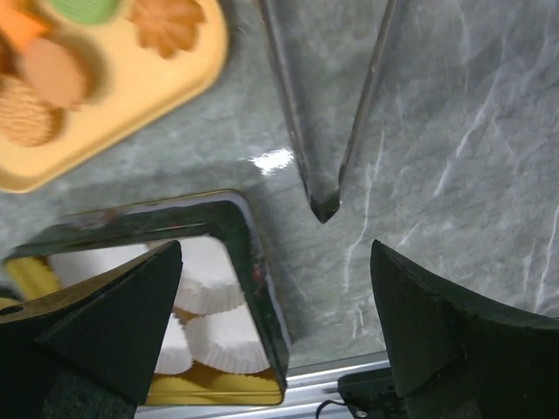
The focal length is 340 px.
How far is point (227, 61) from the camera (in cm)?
20.3
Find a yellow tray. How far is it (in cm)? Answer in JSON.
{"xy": [141, 85], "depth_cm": 21.3}
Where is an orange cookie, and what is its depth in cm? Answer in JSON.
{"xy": [28, 121], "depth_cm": 22.2}
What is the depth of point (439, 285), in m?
0.09
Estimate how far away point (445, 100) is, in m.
0.20
